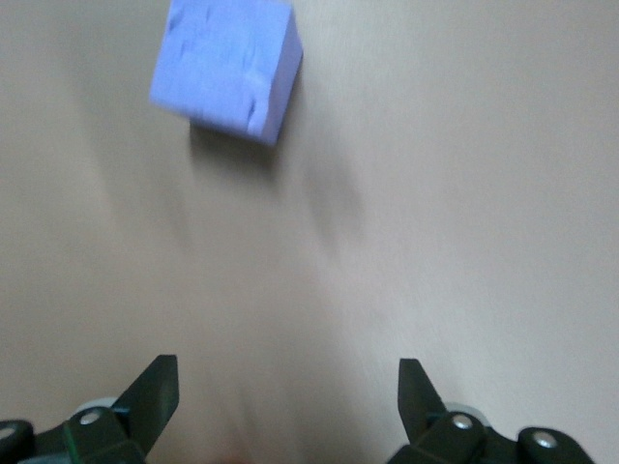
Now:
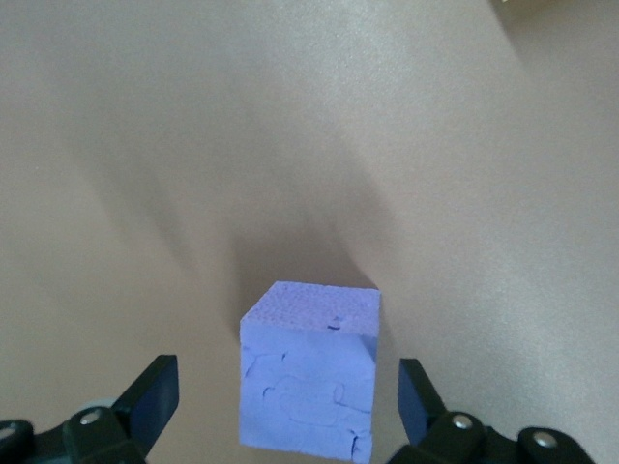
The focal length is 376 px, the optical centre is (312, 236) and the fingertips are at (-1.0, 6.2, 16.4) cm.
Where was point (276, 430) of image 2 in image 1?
[185, 85]
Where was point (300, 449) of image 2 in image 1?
[203, 107]
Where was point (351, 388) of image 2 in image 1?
[259, 45]
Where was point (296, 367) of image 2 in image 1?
[218, 23]
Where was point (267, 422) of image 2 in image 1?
[179, 77]
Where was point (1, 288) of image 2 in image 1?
out of view
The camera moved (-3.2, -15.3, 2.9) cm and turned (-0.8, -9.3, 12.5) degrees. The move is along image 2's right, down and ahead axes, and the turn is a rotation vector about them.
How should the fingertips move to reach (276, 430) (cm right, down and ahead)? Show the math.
Same point in image 1: (185, 85)
Lens distortion: small
Corrected for the turn = (185, 85) rotated by (0.8, 9.3, -12.5) degrees = (221, 109)
Shift in y = 109 - 430 = -321 px
Pixels from centre = 109 - 236 = -127 px
Depth = (focal length × move down - pixels from centre × move ahead) / shift = (376 × (-15.3) - (-127) × 2.9) / (-321) = (-5752.8 - (-368.3)) / (-321) = -5384.5 / (-321) = 16.8 cm
Right of the camera = (x - centre x) × depth / focal length = (276 - 312) × 16.8 / 376 = -1.6 cm
Down from the camera = (y - centre y) × depth / focal length = (430 - 236) × 16.8 / 376 = 8.7 cm
From the fingertips = (right, down, depth) - fingertips = (-1.6, 8.7, 16.8) - (-1.0, 6.2, 16.4) = (-0.6, 2.5, 0.4) cm
Would the fingertips close on that exact spot? no
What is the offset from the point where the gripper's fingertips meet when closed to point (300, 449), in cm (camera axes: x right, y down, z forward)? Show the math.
Same point in image 1: (203, 107)
Lens distortion: small
Corrected for the turn = (203, 107) rotated by (0.8, 9.3, -12.5) degrees = (241, 125)
Shift in y = 125 - 449 = -324 px
Pixels from centre = 125 - 236 = -111 px
Depth = (focal length × move down - pixels from centre × move ahead) / shift = (376 × (-15.3) - (-111) × 2.9) / (-324) = (-5752.8 - (-321.9)) / (-324) = -5430.9 / (-324) = 16.8 cm
Right of the camera = (x - centre x) × depth / focal length = (300 - 312) × 16.8 / 376 = -0.5 cm
Down from the camera = (y - centre y) × depth / focal length = (449 - 236) × 16.8 / 376 = 9.5 cm
From the fingertips = (right, down, depth) - fingertips = (-0.5, 9.5, 16.8) - (-1.0, 6.2, 16.4) = (0.5, 3.3, 0.4) cm
Would the fingertips close on that exact spot? no
